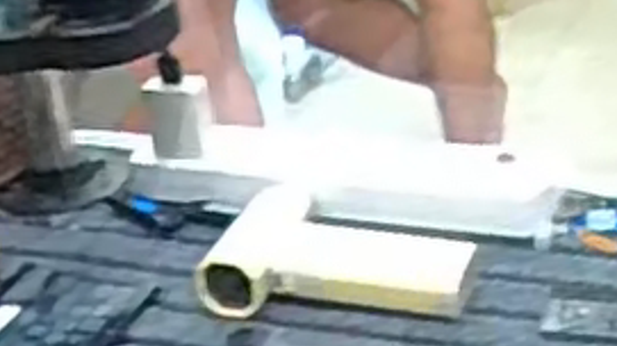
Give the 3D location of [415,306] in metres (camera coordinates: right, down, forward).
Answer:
(0.057, 0.070, 0.711)

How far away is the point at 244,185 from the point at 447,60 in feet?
5.039

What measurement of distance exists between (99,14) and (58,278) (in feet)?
0.504

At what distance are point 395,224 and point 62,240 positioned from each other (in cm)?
20.4

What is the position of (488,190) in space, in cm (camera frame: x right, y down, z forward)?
(10.7, 1.0, 80.1)

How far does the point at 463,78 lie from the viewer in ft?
7.728

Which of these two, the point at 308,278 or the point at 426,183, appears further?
the point at 426,183

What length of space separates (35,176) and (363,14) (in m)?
1.378

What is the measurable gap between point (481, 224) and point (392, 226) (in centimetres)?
5.2

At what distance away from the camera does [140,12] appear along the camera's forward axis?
78.7 cm

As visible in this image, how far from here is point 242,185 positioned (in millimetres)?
830

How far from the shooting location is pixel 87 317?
0.743m

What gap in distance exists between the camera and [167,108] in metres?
0.843

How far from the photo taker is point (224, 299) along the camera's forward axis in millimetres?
729

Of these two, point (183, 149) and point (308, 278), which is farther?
point (183, 149)

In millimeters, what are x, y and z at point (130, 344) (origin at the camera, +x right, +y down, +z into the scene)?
(-93, 91, 715)

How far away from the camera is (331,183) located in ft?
2.650

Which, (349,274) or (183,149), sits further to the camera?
(183,149)

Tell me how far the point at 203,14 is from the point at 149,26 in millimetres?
1088

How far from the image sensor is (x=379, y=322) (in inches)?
28.19

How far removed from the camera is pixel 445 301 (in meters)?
0.702
